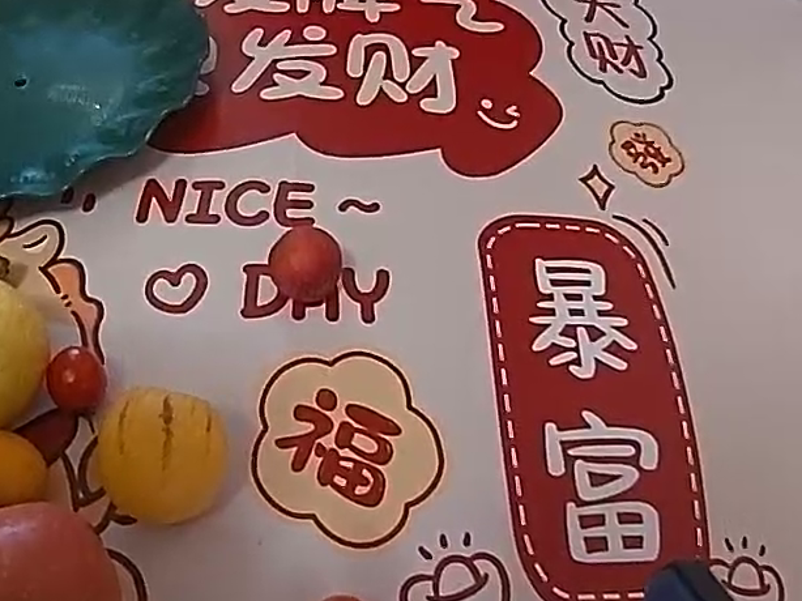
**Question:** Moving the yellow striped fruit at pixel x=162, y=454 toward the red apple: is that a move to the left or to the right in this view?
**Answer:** left

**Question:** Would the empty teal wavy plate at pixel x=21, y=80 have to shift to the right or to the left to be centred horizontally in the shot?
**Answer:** right

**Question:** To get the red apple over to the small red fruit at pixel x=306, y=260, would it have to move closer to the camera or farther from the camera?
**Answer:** farther

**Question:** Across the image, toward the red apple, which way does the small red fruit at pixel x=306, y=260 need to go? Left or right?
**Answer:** left

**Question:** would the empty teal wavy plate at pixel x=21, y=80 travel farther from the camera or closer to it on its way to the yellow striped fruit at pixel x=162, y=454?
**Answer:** closer

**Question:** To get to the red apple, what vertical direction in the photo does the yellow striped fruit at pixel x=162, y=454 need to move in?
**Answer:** down

